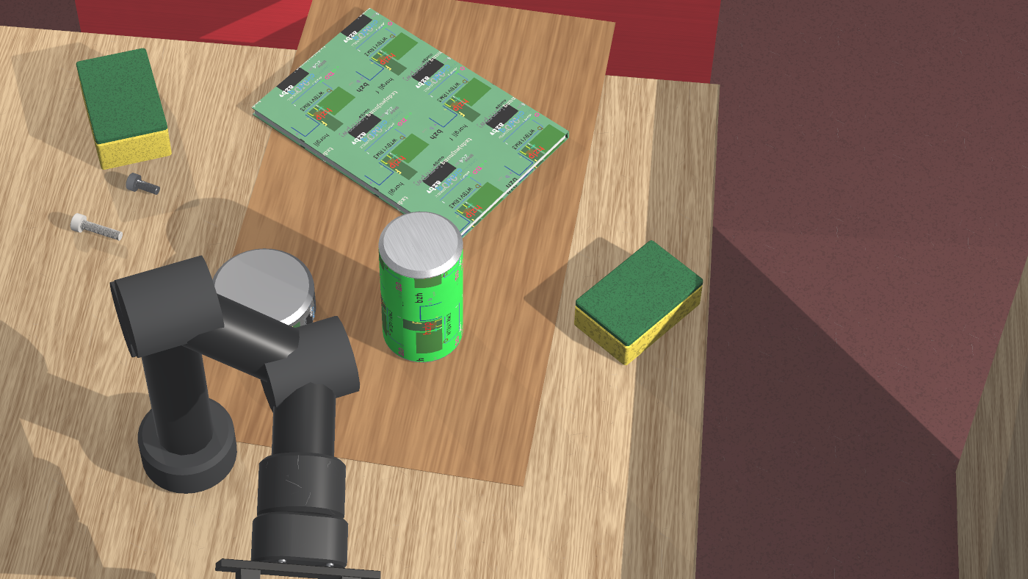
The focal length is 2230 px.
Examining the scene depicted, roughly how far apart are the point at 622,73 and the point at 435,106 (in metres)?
0.56

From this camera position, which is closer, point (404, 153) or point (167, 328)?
point (167, 328)

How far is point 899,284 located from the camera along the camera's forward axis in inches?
104.30

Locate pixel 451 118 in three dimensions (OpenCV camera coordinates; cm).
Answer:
(-5.5, -15.0, 195.9)

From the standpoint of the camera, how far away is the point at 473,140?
1.94m

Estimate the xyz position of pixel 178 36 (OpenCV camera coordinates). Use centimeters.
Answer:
(-37.8, -28.5, 250.8)

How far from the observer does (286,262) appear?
6.000 ft

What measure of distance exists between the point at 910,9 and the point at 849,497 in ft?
2.50

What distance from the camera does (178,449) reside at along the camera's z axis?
5.608 ft

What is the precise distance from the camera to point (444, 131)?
6.398 feet

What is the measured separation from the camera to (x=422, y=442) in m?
1.77

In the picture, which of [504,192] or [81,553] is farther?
[504,192]

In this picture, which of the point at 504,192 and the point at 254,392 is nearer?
the point at 254,392

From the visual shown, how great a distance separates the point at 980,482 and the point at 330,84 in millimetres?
834

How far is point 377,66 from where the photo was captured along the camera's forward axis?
6.543ft

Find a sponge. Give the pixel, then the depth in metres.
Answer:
[638,302], 1.813 metres

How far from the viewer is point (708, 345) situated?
2.59 meters

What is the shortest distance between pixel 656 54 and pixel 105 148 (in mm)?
763

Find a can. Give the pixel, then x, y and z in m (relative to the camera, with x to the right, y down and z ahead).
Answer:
(421, 286), at (-0.071, -0.003, 1.726)
